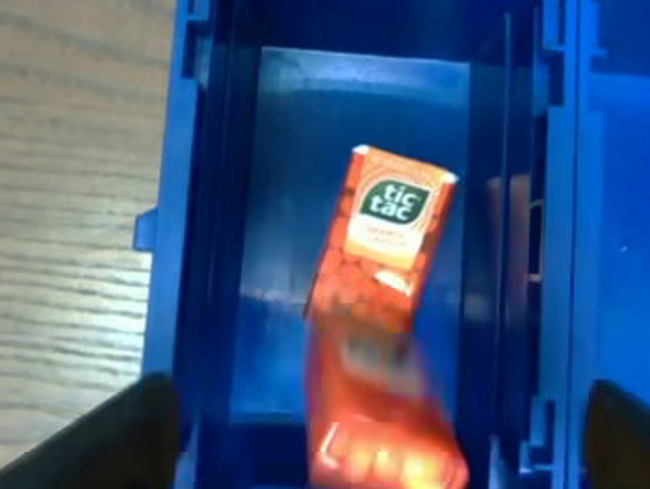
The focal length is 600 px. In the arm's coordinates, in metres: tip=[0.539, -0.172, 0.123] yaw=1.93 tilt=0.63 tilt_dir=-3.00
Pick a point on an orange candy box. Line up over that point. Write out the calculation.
Orange candy box: pixel (392, 214)
Spot straight below the gripper: (345, 360)
Offset right in the picture ~ 0.015 m
Offset up in the picture ~ 0.043 m
Picture right, in the arm's axes = (cos(yaw), sin(yaw)) = (cos(1.93), sin(1.93)) = (-0.352, 0.936)
Picture up, in the arm's axes = (-sin(yaw), cos(yaw)) = (-0.936, -0.352)
Move = offset right * picture right + offset up * picture up = 0.015 * (-0.352, 0.936) + 0.043 * (-0.936, -0.352) = (-0.046, -0.001) m
Goal = tip + move = (0.539, -0.172) + (-0.046, -0.001) = (0.493, -0.173) m
Distance to move = sqrt((-0.046)**2 + (-0.001)**2) = 0.046 m
Already lined up (within 0.02 m)? 0.046 >= 0.02, so no
